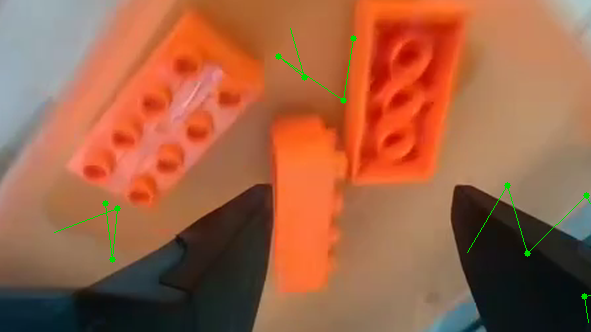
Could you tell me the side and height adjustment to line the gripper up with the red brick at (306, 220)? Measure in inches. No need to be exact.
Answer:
Needs 1 inch left and 1 inch down to point at the red brick at (306, 220).
